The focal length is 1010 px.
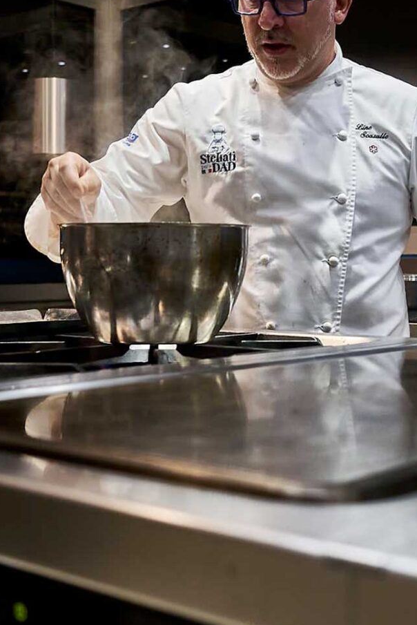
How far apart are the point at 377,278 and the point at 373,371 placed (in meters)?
1.14

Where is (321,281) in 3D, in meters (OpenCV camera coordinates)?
(0.23, -0.06, 2.00)

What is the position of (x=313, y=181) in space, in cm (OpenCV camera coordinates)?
(21, -27, 205)

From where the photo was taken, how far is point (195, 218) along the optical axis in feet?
7.47

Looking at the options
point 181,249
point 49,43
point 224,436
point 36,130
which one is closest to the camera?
point 224,436

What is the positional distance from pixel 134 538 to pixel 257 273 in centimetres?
160

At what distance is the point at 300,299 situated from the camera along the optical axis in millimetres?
2000

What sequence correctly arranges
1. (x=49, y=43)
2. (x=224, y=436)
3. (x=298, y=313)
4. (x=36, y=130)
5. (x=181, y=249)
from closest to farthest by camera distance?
(x=224, y=436) → (x=181, y=249) → (x=298, y=313) → (x=36, y=130) → (x=49, y=43)

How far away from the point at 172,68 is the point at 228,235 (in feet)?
14.4

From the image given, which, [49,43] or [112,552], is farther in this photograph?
[49,43]

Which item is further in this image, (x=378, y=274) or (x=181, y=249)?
(x=378, y=274)

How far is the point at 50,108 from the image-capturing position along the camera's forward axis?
164 inches

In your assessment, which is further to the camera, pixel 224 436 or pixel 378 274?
pixel 378 274

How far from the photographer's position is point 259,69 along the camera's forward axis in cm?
222

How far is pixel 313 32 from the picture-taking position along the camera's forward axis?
82.9 inches

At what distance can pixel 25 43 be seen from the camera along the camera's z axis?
496cm

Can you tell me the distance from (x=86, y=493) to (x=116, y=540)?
32 mm

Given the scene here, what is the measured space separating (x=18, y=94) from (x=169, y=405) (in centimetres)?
443

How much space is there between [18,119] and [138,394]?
4268 millimetres

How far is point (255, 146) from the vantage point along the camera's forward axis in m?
2.08

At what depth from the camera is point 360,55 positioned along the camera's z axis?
4120 millimetres

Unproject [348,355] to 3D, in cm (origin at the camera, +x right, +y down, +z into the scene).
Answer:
(15, 5, 111)

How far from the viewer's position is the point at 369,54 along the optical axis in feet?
13.4
